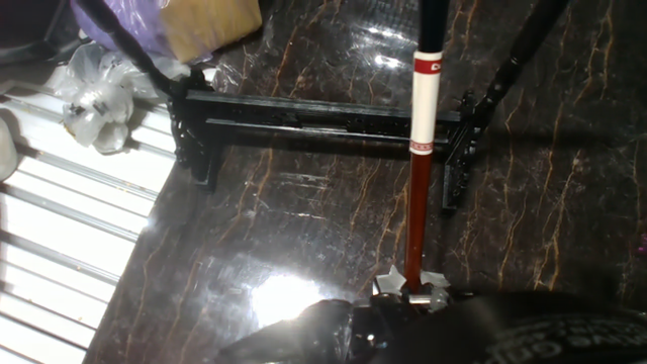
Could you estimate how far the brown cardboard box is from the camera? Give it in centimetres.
about 45.5 cm
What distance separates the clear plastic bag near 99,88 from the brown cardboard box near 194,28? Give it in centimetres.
about 10.8 cm
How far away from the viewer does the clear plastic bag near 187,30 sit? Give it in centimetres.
about 45.4 cm
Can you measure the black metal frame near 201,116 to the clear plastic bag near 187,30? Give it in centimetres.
about 10.9 cm
